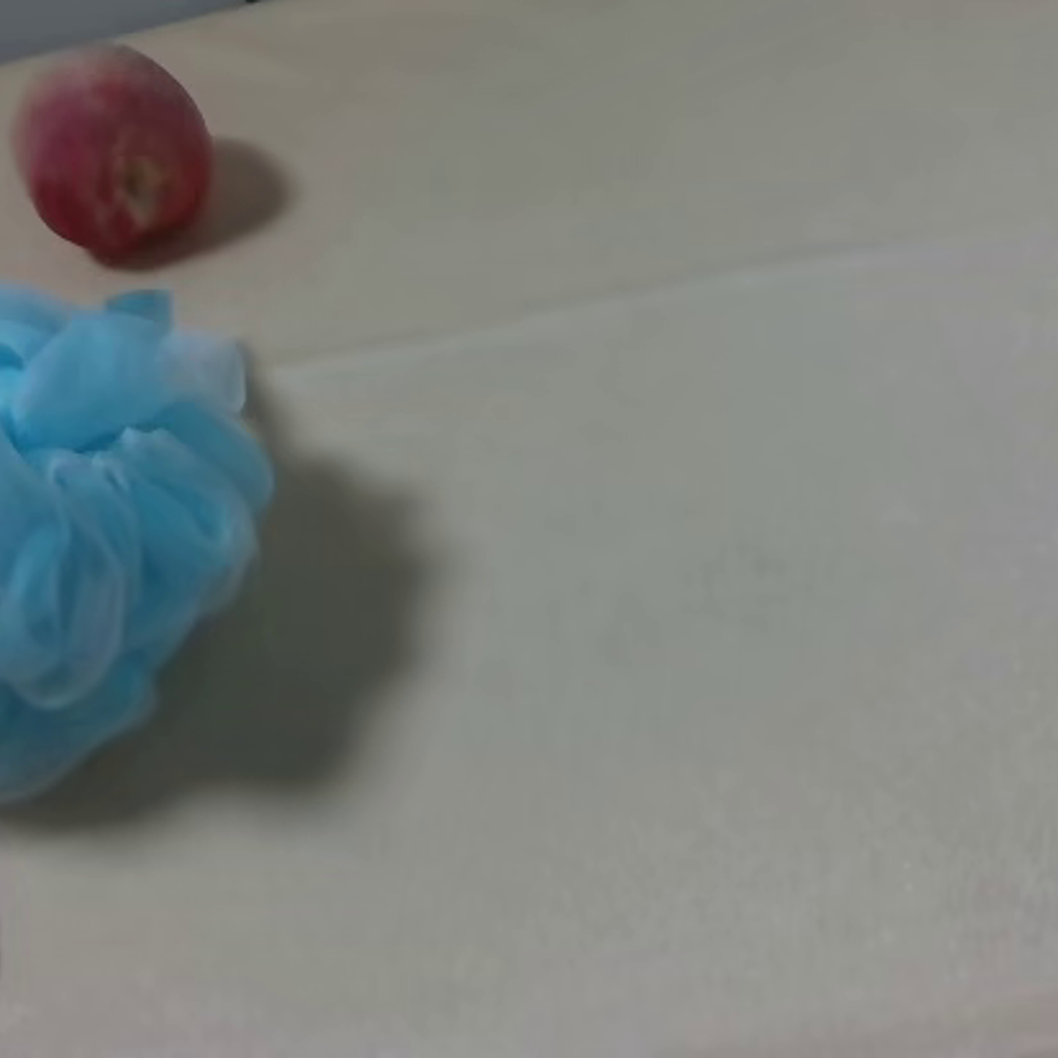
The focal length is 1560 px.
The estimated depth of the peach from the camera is 54 cm.
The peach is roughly 6 cm across.
